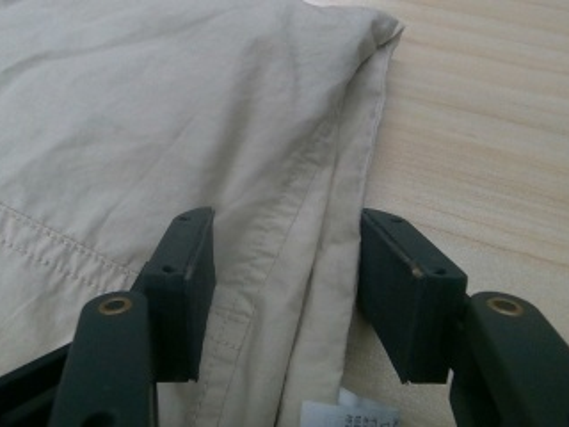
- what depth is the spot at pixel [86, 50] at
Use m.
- approx. 0.120 meters
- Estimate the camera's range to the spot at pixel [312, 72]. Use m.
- approx. 0.110 meters
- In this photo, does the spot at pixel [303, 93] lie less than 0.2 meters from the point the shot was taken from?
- yes
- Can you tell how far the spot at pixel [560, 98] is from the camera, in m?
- approx. 0.139 meters
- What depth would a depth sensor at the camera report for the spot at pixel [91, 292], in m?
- approx. 0.089 meters
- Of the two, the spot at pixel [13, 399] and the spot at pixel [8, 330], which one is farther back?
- the spot at pixel [8, 330]
